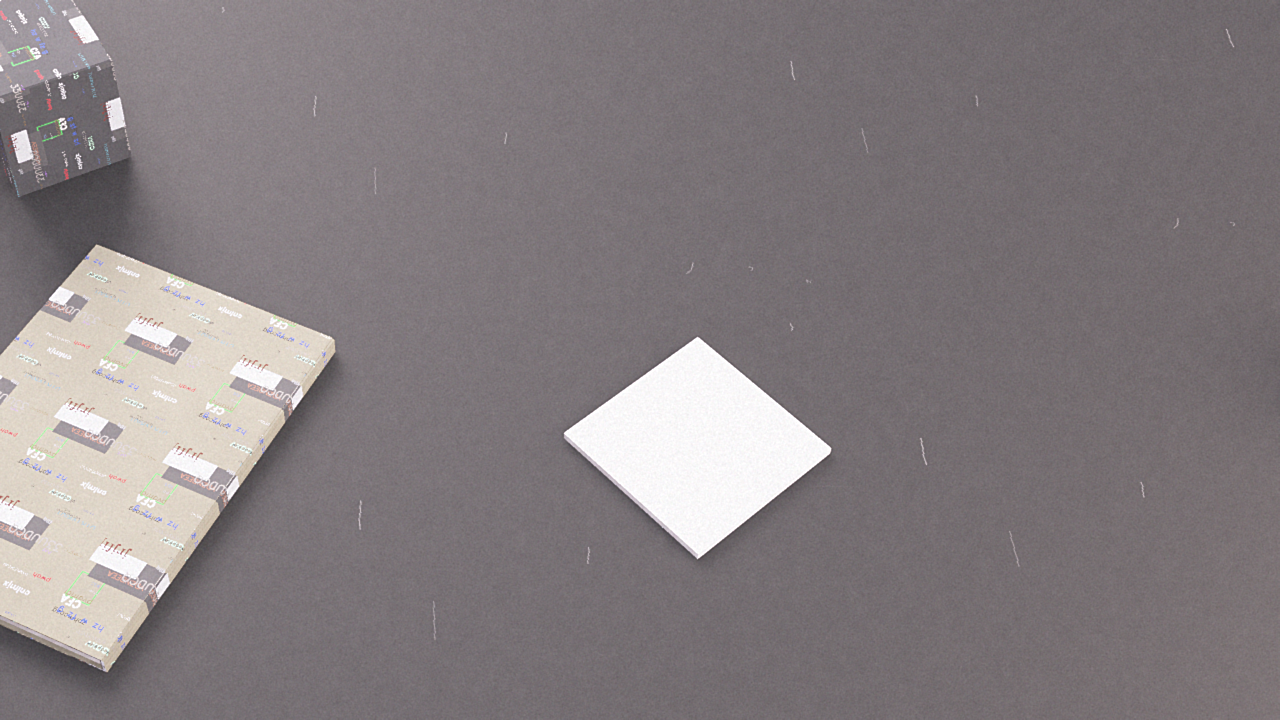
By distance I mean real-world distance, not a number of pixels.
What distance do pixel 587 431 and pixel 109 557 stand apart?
0.783ft

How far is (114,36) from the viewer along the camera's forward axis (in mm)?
1086

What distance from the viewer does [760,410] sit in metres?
0.941

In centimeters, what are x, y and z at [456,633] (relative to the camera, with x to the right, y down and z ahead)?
(-8.5, 12.7, 85.2)

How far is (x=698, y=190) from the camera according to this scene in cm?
104.2

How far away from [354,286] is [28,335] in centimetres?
16.7

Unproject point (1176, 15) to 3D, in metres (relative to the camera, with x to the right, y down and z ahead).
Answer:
(0.343, -0.220, 1.169)

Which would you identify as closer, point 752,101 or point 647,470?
point 647,470

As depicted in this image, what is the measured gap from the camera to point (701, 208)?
1.033 meters

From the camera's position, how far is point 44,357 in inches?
36.25

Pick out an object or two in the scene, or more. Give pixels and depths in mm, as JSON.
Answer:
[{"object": "tile", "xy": [697, 446], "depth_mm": 924}]

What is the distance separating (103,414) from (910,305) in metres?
0.427

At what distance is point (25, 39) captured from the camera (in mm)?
973

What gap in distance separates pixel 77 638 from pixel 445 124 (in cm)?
37.9

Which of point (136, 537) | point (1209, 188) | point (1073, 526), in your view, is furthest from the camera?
point (1209, 188)

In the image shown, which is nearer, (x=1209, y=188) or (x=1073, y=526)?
(x=1073, y=526)

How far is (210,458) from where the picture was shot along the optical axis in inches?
35.04

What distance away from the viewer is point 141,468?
2.898 feet
